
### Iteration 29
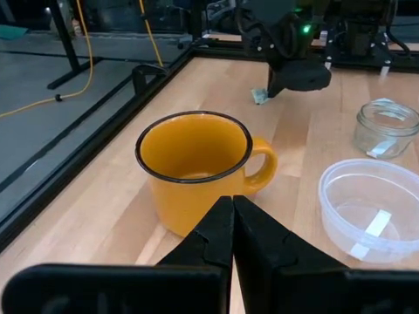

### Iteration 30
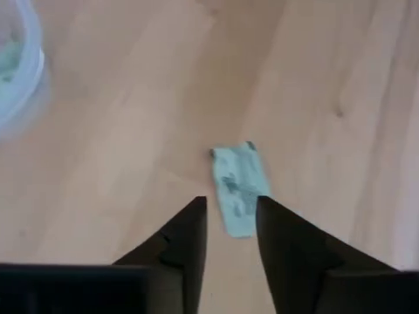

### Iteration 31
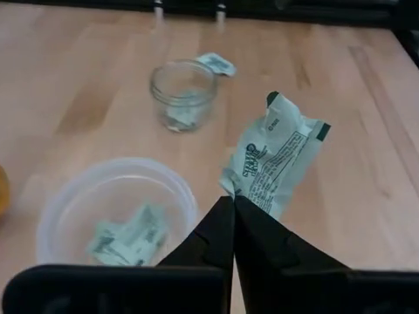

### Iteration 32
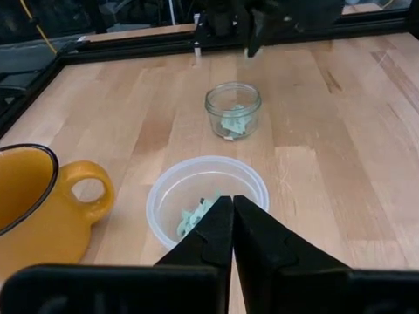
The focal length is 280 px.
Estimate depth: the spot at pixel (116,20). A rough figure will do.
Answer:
2769mm.
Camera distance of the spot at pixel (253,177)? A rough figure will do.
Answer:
262mm.
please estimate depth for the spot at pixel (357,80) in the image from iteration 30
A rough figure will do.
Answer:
222mm.
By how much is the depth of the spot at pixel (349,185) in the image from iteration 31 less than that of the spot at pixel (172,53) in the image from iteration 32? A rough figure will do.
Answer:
317mm.
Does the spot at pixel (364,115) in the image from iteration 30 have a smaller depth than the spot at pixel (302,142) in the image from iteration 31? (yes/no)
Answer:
No.
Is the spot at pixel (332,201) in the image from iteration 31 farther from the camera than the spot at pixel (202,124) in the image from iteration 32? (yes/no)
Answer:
No.
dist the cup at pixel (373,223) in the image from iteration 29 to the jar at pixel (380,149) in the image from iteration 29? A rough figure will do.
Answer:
128mm.
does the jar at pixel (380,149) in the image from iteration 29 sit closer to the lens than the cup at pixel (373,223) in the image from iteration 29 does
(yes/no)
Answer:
No.
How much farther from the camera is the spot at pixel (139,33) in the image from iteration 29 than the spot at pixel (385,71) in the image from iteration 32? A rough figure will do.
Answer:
2924mm.
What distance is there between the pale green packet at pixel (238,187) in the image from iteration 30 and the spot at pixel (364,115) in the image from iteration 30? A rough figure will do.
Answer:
112mm.
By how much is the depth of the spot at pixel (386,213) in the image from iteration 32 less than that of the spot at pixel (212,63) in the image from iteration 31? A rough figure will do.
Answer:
122mm.
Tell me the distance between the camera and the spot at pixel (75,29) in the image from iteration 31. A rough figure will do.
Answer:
450mm.
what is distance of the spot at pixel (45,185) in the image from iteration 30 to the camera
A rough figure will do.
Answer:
177mm.
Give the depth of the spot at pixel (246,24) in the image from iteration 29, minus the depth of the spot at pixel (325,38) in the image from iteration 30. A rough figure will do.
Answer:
159mm.
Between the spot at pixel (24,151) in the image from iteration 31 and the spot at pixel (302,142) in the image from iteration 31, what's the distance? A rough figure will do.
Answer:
287mm.
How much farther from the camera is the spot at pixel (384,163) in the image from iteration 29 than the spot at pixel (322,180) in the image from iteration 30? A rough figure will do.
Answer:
96mm.
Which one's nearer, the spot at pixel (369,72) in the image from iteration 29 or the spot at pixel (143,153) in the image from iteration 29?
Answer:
The spot at pixel (143,153) in the image from iteration 29.
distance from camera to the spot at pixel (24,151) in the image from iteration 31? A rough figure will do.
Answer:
285mm.
